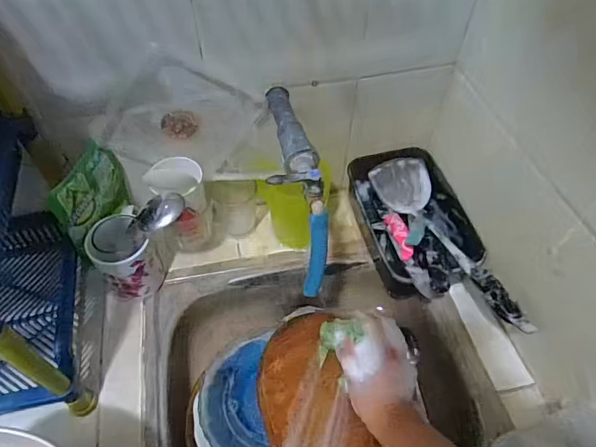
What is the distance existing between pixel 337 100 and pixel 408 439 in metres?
0.426

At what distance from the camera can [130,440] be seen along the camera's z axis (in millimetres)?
507

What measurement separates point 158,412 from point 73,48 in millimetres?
428

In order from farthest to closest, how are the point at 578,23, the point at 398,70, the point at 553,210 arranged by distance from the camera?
the point at 398,70, the point at 553,210, the point at 578,23

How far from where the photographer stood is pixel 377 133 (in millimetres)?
663

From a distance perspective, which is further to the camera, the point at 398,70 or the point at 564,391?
the point at 398,70

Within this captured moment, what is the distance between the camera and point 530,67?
470 mm

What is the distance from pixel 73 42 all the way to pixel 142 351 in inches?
14.99

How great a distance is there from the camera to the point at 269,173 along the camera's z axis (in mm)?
614

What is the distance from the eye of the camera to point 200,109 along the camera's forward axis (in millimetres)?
553

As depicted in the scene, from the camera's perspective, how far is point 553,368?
51.7cm

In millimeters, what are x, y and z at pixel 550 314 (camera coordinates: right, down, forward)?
(294, 106, 503)

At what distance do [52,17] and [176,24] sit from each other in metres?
0.119

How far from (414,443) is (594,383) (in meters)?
0.221

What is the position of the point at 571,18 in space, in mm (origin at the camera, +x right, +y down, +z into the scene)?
(265, -198, 417)

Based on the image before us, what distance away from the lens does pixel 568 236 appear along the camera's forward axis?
0.456m

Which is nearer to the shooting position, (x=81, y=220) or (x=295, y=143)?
(x=295, y=143)

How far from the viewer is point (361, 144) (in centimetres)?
67.9

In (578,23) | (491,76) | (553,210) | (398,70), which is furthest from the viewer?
(398,70)

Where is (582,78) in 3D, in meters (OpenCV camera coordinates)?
(0.271, -0.138, 0.410)

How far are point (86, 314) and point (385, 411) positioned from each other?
421mm

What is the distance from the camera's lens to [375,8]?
1.672 feet
